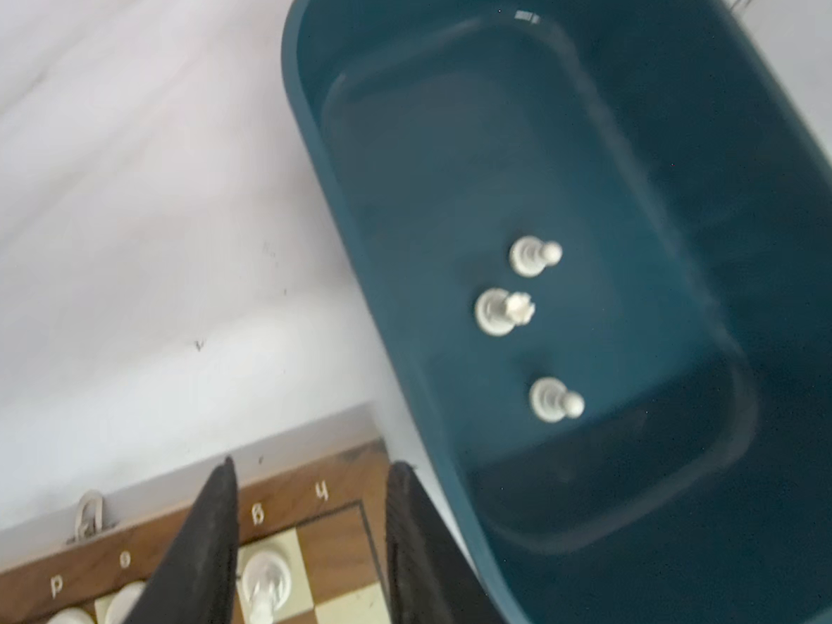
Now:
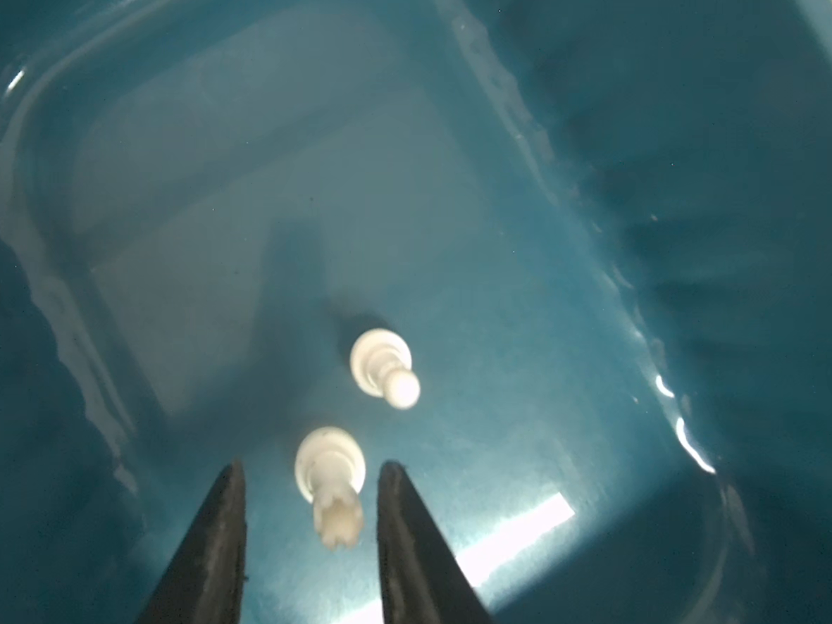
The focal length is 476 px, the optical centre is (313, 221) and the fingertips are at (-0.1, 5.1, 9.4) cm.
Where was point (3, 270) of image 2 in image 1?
[332, 166]
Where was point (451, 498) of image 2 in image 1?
[567, 343]
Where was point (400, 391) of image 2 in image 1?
[544, 265]
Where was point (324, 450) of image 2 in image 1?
[493, 298]
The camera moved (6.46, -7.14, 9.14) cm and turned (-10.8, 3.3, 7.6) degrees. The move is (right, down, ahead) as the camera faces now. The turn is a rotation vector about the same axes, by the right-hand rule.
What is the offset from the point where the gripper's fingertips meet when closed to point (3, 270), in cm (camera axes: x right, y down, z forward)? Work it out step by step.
Same point in image 1: (332, 166)
Lens distortion: small
Corrected for the turn = (332, 166) rotated by (10.8, -3.3, -7.6) degrees = (291, 72)
Parallax in x = 291 - 3 = 288 px
Pixels from centre = 291 - 313 = -22 px
Depth = (focal length * move right - pixels from centre * move ahead) / parallax = (476 * 6.46 - (-22) * 9.14) / 288 = (3074.96 - (-201.08)) / 288 = 3276.04 / 288 = 11.4 cm
Right of the camera = (x - centre x) * depth / focal length = (3 - 313) * 11.4 / 476 = -7.4 cm
Down from the camera = (y - centre y) * depth / focal length = (270 - 221) * 11.4 / 476 = 1.2 cm
From the fingertips = (right, down, depth) - fingertips = (-7.4, 1.2, 11.4) - (-0.1, 5.1, 9.4) = (-7.3, -3.9, 2.0) cm
If I closed now, would that point be between the fingertips? no
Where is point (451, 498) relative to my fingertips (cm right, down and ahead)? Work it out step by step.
Same point in image 1: (567, 343)
Lens distortion: small
Corrected for the turn = (567, 343) rotated by (10.8, -3.3, -7.6) degrees = (535, 218)
Parallax in y = 218 - 498 = -280 px
Pixels from centre = 218 - 221 = -3 px
Depth = (focal length * move down - pixels from centre * move ahead) / parallax = (476 * (-7.14) - (-3) * 9.14) / (-280) = (-3398.64 - (-27.42)) / (-280) = -3371.22 / (-280) = 12.0 cm
Right of the camera: about 3.5 cm
Down from the camera: about 6.6 cm
From the fingertips = (right, down, depth) - fingertips = (3.5, 6.6, 12.0) - (-0.1, 5.1, 9.4) = (3.6, 1.5, 2.6) cm
If I closed now, would that point be between the fingertips? no
